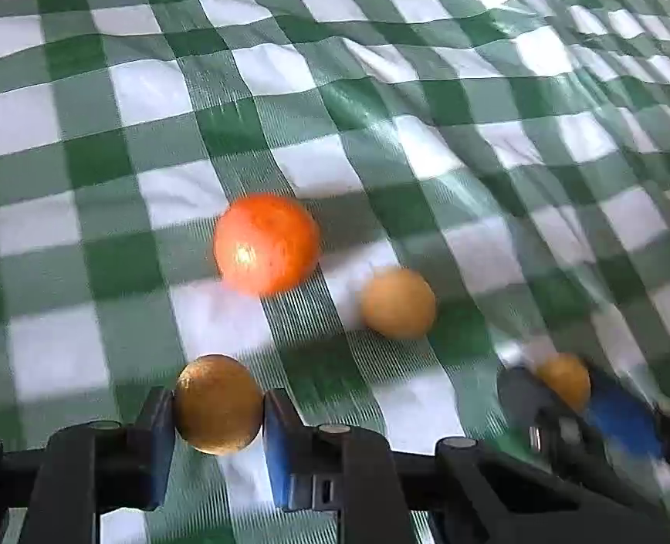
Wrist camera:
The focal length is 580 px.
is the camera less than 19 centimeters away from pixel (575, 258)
No.
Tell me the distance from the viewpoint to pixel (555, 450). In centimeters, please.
16.1 centimeters.
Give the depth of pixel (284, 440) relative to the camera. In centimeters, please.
11.3 centimeters.
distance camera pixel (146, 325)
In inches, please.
7.6 inches.
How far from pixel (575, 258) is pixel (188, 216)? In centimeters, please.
18.1 centimeters.
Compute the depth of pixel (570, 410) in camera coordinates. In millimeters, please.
177 millimeters.
